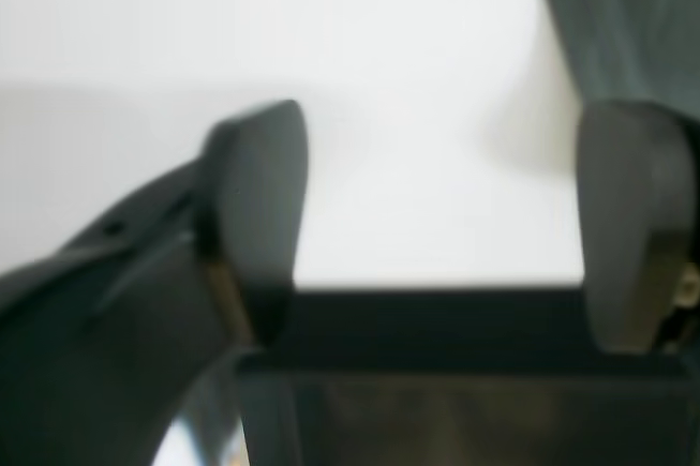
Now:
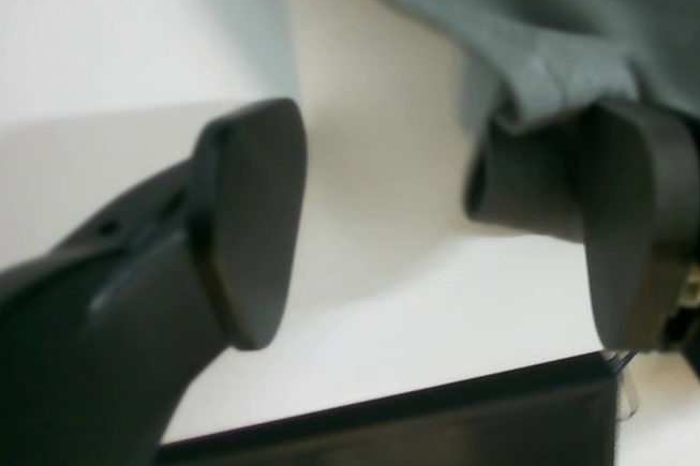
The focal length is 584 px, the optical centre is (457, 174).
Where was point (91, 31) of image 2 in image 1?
out of view
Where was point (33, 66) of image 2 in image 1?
out of view
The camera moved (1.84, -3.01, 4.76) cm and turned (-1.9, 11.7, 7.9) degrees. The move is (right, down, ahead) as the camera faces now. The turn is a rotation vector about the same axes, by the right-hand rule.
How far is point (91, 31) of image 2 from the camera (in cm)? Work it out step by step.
Same point in image 1: out of view, so can't triangulate
Depth by eye ≈ 9.0 cm
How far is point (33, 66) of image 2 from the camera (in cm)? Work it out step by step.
Same point in image 1: out of view, so can't triangulate
Depth by eye ≈ 9.0 cm
